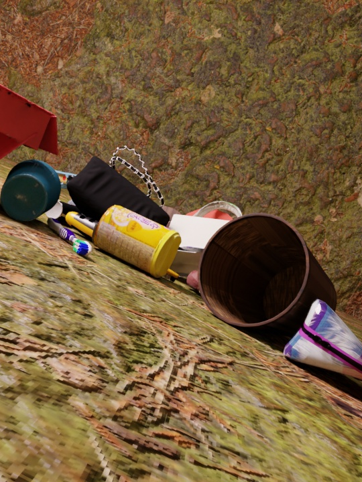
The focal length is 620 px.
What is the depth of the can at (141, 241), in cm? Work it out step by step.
Edges: (98, 221), (174, 258)
Actual size across the line of sight ≈ 11.4 cm
Size in pixels = √((174 - 98)² + (258 - 221)²) = 85 px
Distance from the camera = focal length · actual size / size in pixels = 620 · 11.4 / 85 = 83.2 cm
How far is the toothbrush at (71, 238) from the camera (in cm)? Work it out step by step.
Edges: (47, 221), (90, 251)
Actual size across the line of sight ≈ 6.7 cm
Size in pixels = √((90 - 47)² + (251 - 221)²) = 52 px
Distance from the camera = focal length · actual size / size in pixels = 620 · 6.7 / 52 = 79.9 cm
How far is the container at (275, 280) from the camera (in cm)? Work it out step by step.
Edges: (199, 289), (335, 289)
Actual size across the line of sight ≈ 16.6 cm
Size in pixels = 335 - 199 = 136 px
Distance from the camera = focal length · actual size / size in pixels = 620 · 16.6 / 136 = 75.7 cm
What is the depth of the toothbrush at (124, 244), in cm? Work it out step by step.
Edges: (67, 213), (173, 262)
Actual size across the line of sight ≈ 16.8 cm
Size in pixels = √((173 - 67)² + (262 - 213)²) = 117 px
Distance from the camera = focal length · actual size / size in pixels = 620 · 16.8 / 117 = 89.0 cm
